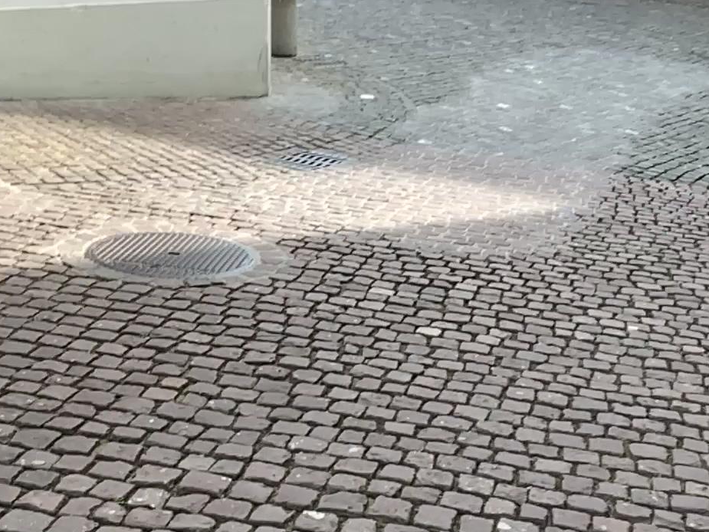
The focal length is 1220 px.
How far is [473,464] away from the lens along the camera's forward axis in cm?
332

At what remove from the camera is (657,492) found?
322cm

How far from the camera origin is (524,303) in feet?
15.7

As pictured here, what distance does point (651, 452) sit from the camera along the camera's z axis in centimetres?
348

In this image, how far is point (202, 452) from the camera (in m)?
3.26

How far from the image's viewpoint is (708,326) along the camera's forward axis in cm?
468

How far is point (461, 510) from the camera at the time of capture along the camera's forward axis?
10.0 ft

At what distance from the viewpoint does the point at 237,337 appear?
416 centimetres

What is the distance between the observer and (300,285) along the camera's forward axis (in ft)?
15.7
